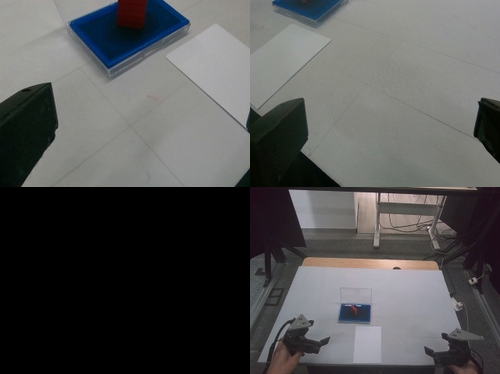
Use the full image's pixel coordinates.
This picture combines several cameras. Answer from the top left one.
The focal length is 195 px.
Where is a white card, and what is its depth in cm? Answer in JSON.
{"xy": [227, 73], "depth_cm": 24.2}
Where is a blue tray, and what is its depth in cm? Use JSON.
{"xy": [104, 38], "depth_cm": 23.0}
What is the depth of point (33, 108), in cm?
7.3
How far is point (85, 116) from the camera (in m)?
0.197
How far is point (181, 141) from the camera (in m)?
0.195
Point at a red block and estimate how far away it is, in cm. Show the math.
Location: (132, 13)
Edge pixels: (117, 14), (145, 14)
Size in pixels = 145 - 117 = 28 px
Physical size ≈ 3.3 cm
Depth = focal length · physical size / size in pixels = 195 · 3.3 / 28 = 23.0 cm
